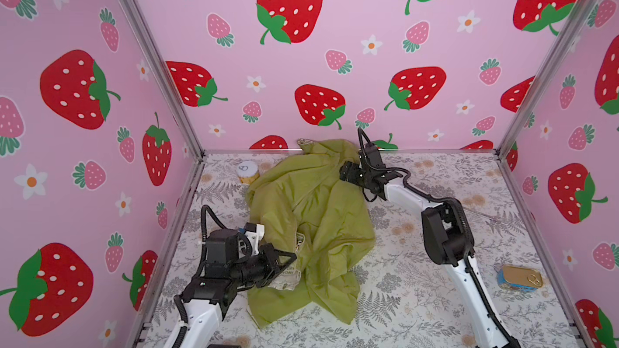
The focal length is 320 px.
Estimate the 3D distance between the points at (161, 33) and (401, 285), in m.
1.00
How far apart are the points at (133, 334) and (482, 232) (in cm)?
106.6
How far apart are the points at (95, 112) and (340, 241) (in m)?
0.70
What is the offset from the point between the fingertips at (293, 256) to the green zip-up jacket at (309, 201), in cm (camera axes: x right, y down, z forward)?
1.9, -12.2, 24.9
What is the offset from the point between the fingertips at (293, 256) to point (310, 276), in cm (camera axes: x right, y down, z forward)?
3.5, 7.3, 7.7
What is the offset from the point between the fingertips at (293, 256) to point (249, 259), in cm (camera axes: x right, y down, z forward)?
-8.6, -1.4, -9.3
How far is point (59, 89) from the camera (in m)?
0.65
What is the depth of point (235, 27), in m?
0.91
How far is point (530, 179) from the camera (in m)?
1.11
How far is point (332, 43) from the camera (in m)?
0.95
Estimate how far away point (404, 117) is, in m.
1.16
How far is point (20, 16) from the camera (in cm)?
56.4
